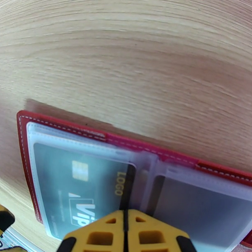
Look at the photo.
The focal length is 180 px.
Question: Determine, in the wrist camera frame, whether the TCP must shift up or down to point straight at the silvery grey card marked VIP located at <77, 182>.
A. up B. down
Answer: A.

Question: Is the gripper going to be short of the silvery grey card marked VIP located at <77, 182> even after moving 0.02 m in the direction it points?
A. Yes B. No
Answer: B.

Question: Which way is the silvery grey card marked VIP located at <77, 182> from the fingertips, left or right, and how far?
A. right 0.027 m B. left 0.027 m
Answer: B.

